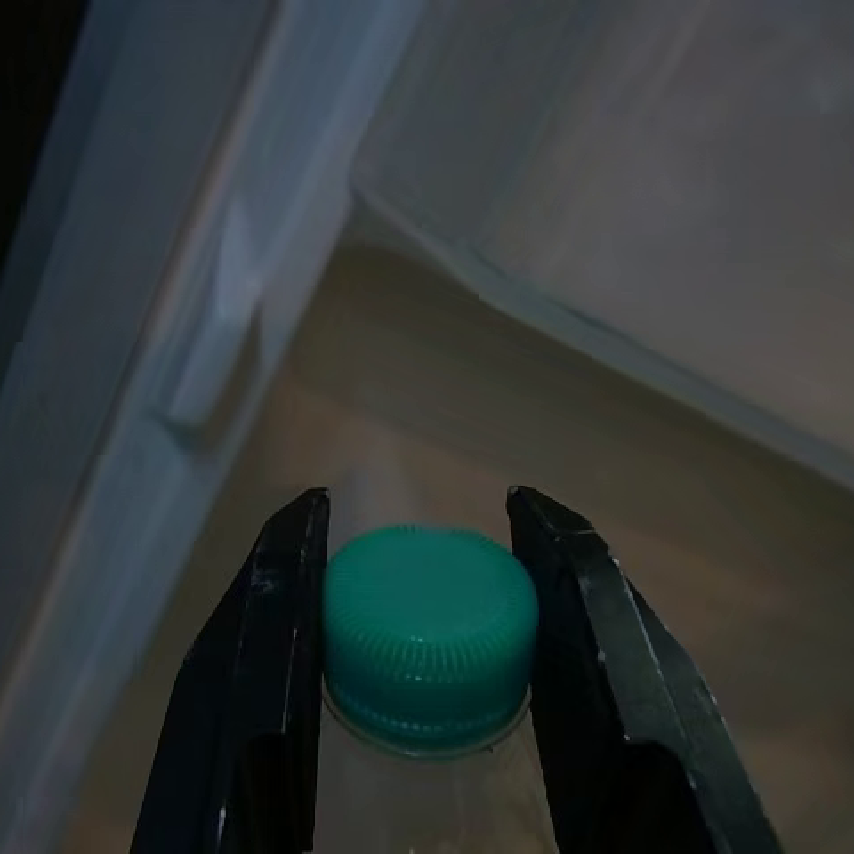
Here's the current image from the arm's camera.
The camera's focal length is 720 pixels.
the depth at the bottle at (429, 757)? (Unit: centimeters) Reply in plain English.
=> The estimated depth of the bottle at (429, 757) from the camera is 8.2 centimeters.
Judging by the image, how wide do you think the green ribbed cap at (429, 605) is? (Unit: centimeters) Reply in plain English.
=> The real-world width of the green ribbed cap at (429, 605) is close to 2.4 centimeters.
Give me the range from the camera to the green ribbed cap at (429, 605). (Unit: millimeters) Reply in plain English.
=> Measured from the camera, the green ribbed cap at (429, 605) is 82 millimeters away.
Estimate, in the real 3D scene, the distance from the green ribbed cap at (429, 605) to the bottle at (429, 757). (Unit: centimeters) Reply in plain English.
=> The actual distance between the green ribbed cap at (429, 605) and the bottle at (429, 757) is close to 1.8 centimeters.
